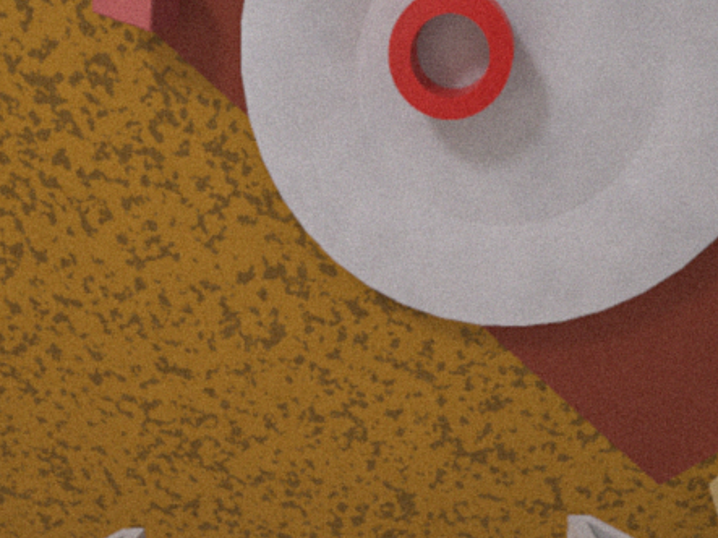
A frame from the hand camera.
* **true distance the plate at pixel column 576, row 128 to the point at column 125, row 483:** 37.1 cm.
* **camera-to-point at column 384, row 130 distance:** 31.6 cm.
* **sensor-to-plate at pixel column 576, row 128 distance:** 29.5 cm.
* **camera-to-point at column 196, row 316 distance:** 39.3 cm.
